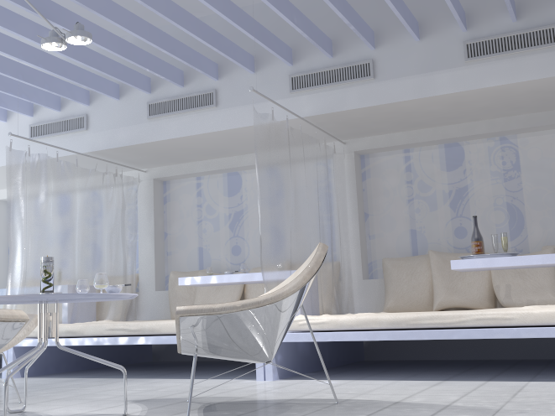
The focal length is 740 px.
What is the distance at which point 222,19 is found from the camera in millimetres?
6503

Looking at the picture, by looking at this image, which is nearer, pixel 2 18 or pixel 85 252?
pixel 2 18

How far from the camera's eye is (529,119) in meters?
6.37

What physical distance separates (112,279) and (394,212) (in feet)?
9.03

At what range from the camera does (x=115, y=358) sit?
695cm

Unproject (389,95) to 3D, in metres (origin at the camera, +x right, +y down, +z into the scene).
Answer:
(0.86, -0.88, 5.82)

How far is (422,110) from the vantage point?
20.0ft

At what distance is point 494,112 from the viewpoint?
628cm

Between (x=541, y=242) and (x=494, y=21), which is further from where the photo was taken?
(x=541, y=242)

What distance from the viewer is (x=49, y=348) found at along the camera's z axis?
6.13 meters

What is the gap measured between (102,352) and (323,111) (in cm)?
299

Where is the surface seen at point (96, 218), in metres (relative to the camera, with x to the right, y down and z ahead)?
(-1.72, 0.10, 6.95)

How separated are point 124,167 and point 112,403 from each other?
4237mm

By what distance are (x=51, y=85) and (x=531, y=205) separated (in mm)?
4291

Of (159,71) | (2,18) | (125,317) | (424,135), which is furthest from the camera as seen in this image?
(125,317)

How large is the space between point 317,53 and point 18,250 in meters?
2.94

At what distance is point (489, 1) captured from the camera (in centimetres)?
560

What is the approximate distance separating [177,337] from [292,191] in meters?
2.62

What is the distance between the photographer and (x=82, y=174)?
22.6 ft

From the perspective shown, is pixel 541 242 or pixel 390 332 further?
pixel 541 242

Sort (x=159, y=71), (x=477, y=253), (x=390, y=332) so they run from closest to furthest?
(x=390, y=332) → (x=477, y=253) → (x=159, y=71)

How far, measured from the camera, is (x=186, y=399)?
154 inches

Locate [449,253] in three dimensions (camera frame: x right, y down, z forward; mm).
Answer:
(1449, 384, 6449)
